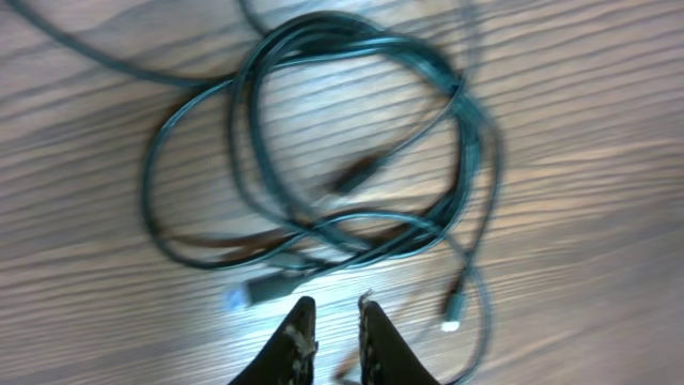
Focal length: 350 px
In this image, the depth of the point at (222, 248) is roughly 201 mm.
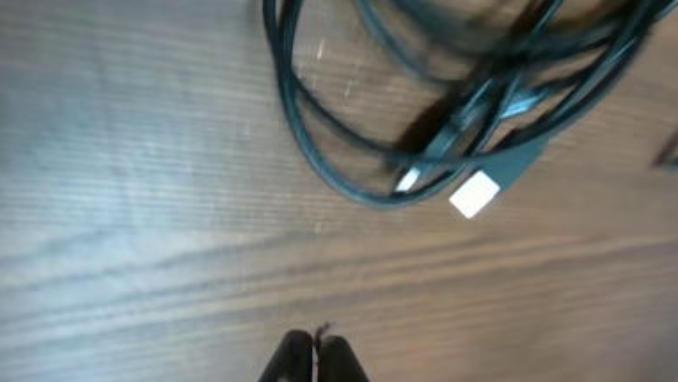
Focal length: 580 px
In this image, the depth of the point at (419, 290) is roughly 293 mm.
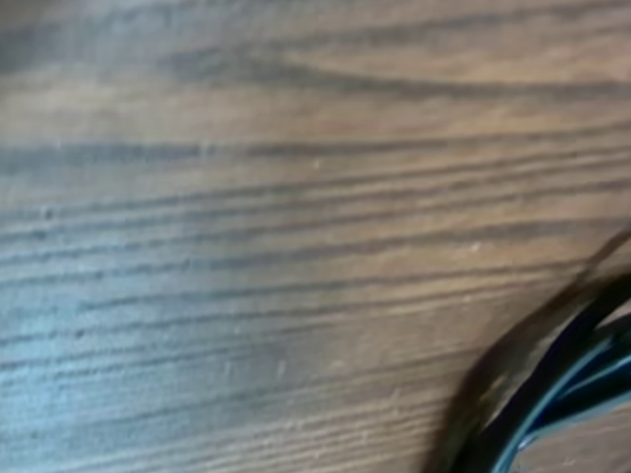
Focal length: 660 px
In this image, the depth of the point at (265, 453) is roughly 155 mm.
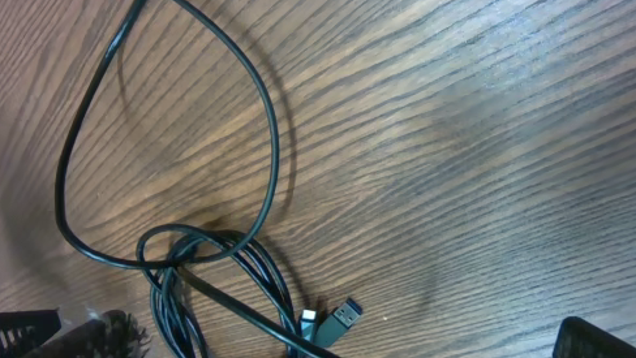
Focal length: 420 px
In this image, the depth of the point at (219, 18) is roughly 232 mm.
